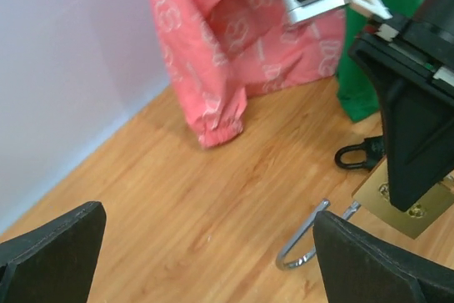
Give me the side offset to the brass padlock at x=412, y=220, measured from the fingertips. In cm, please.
Approximately 15.0 centimetres right.
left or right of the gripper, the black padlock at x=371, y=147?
The black padlock at x=371, y=147? right.
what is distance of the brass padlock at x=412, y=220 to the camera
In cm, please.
Looks like 26.5 centimetres.
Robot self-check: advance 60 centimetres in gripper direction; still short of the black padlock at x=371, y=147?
No.
